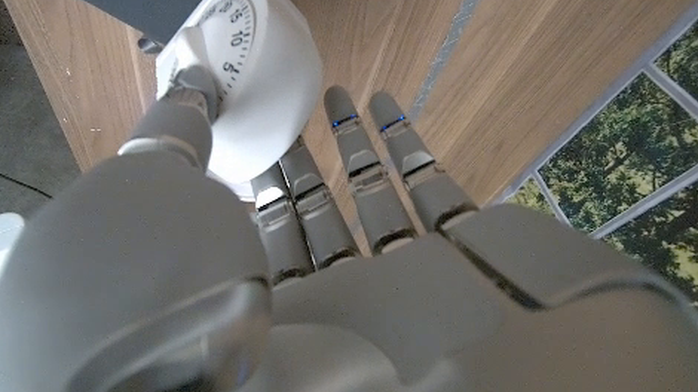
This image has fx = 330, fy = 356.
The spot at (x=499, y=121) has a depth from the camera of 53.8 cm.
Of the spot at (x=69, y=113) and the spot at (x=2, y=101), the one sitting further away is the spot at (x=2, y=101).
Looking through the camera, the spot at (x=648, y=27) is about 44.5 cm away.
